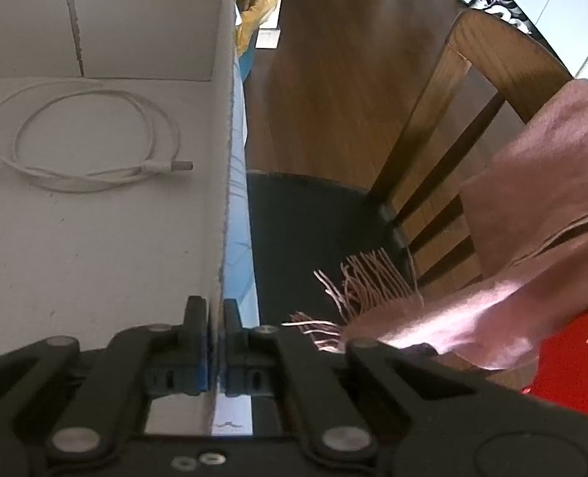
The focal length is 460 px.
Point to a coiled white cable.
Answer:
(82,143)

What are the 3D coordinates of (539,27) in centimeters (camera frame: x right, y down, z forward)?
(113.8, -88.9, 167.1)

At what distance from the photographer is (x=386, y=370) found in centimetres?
8.1

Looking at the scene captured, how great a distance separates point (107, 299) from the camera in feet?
0.742

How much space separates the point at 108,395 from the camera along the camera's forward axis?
6.5 centimetres

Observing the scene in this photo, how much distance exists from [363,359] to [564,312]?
1.142 ft

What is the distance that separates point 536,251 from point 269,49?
4.361 ft

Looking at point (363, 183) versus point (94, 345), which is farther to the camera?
point (363, 183)

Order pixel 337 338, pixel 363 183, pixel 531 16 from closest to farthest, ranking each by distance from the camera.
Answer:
pixel 337 338 < pixel 363 183 < pixel 531 16

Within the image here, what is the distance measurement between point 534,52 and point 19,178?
487 mm

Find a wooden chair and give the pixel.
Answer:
(469, 88)

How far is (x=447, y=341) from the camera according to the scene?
0.495 metres

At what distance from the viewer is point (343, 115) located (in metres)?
1.388

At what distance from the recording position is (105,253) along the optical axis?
0.239 m

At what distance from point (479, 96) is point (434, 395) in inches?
70.78

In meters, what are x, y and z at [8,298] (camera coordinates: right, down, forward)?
(-0.153, 0.036, 0.212)

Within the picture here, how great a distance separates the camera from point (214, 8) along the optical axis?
0.257 metres

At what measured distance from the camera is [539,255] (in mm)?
378

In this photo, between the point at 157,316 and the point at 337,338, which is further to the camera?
the point at 337,338

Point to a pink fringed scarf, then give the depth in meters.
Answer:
(549, 213), 0.387 meters
